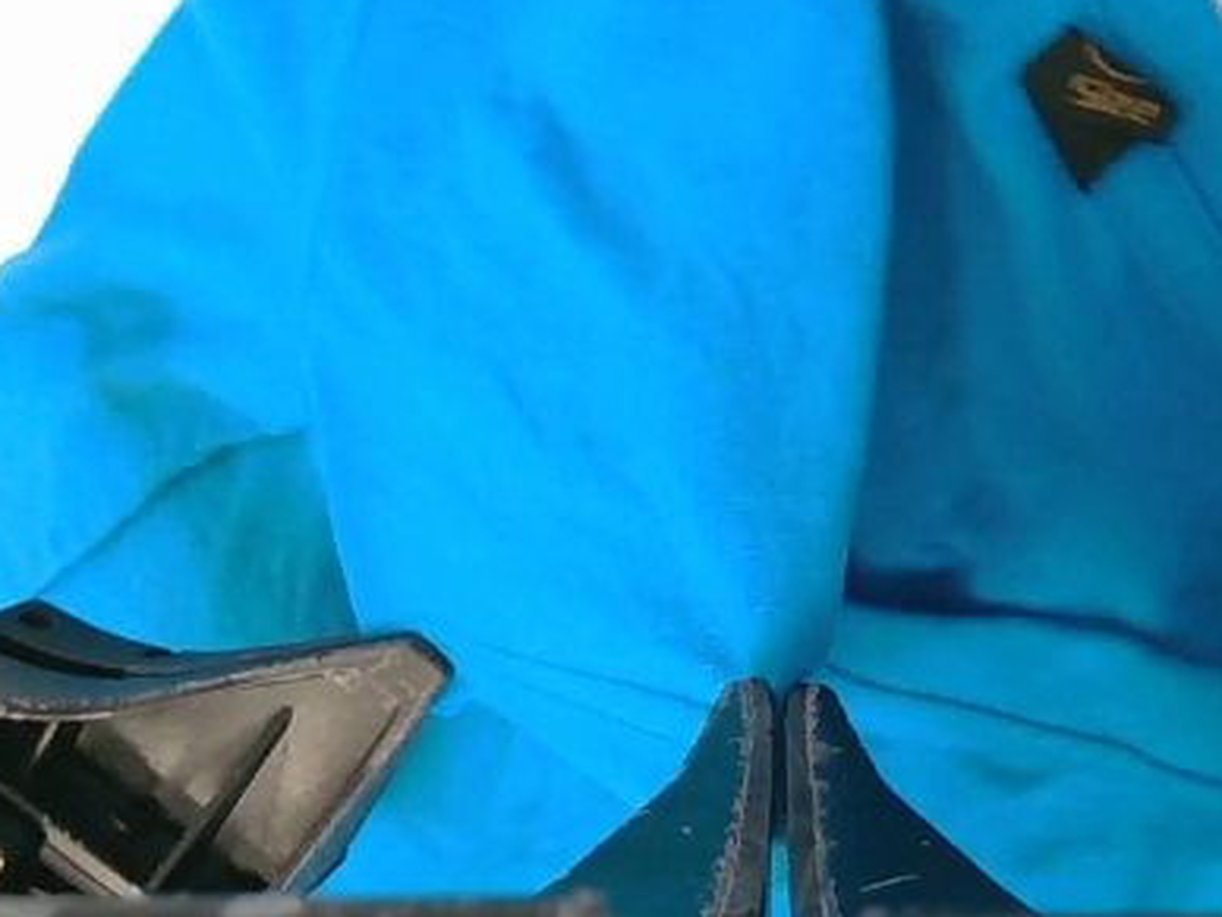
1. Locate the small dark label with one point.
(1094, 102)
